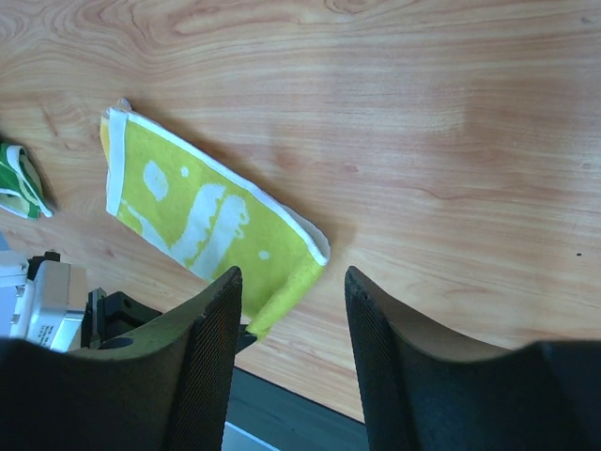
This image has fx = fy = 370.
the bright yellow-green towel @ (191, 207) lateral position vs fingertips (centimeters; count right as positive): -9.3
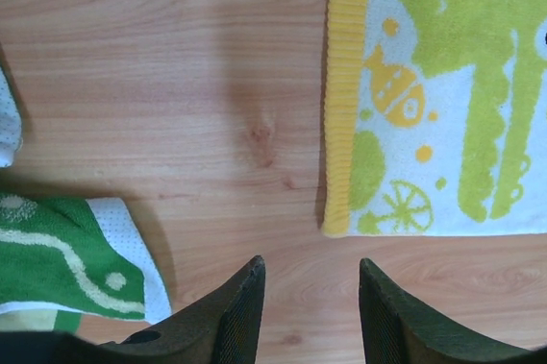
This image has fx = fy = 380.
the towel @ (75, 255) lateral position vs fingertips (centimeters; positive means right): -13.8
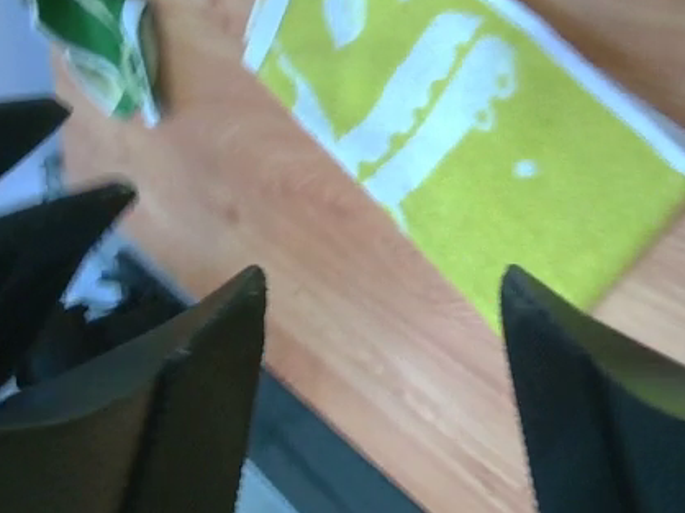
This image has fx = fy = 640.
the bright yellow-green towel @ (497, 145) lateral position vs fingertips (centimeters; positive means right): 4.7
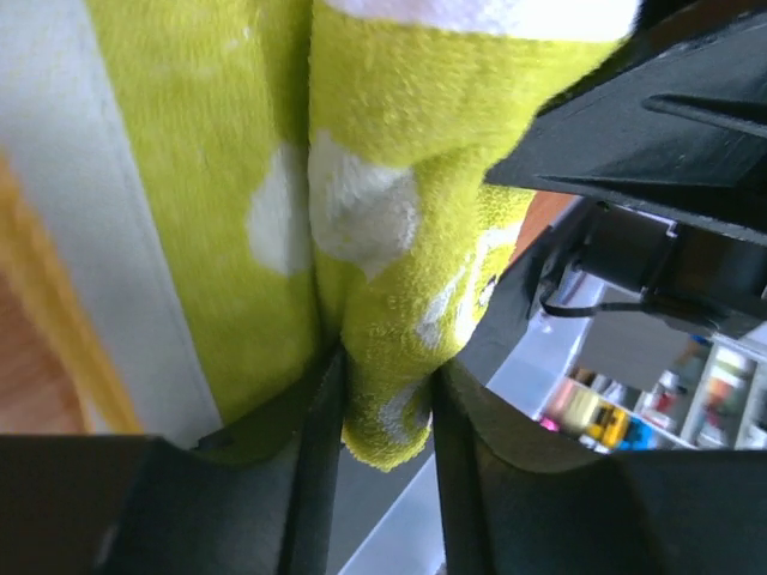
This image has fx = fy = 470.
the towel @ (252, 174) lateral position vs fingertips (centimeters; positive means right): -2.5
